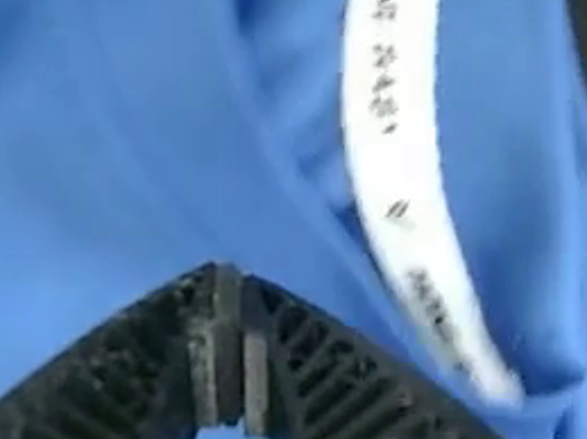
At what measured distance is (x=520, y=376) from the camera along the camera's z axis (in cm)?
15.2

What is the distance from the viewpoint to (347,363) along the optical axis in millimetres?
112

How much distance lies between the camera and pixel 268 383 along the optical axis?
0.118 meters

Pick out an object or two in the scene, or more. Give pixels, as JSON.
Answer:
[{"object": "white neck tape", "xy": [411, 166]}]

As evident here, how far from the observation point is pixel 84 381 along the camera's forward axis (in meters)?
0.108

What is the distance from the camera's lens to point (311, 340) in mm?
118

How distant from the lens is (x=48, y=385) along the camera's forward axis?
0.349 feet

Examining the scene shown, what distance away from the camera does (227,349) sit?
0.402 ft

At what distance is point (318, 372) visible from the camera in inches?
4.38
